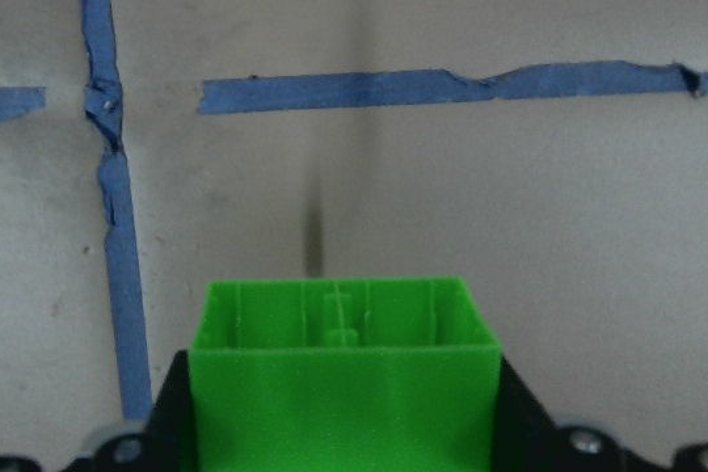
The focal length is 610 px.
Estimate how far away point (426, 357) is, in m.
0.12
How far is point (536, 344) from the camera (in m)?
0.20
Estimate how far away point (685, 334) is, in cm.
20.1
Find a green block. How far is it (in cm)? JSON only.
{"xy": [319, 374], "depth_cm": 12.0}
